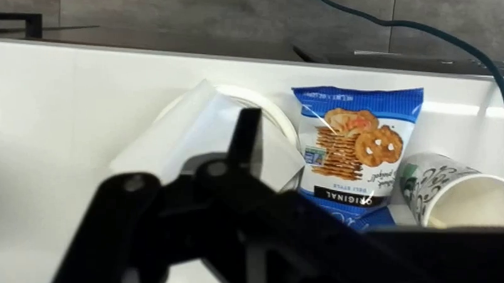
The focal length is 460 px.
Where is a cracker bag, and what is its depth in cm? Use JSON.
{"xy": [356, 122], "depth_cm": 41.8}
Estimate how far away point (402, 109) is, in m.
0.42
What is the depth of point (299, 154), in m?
0.43
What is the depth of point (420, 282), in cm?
7.1
